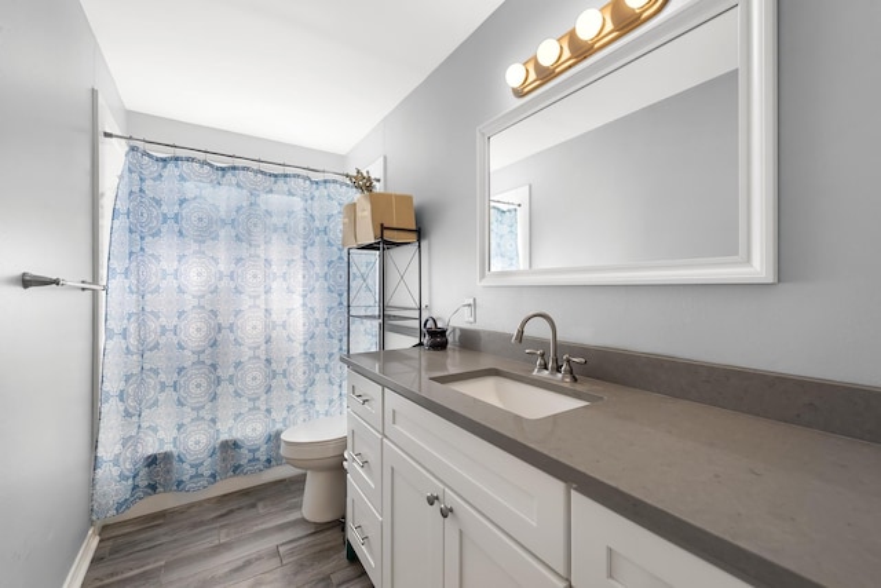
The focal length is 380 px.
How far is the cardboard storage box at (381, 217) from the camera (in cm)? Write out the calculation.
Opposite edges: (355, 218), (415, 218)
Physical size ~ 32.7 cm
Size in pixels = 415 - 355 = 60 px
Depth = focal length * physical size / size in pixels = 380 * 32.7 / 60 = 207.1 cm
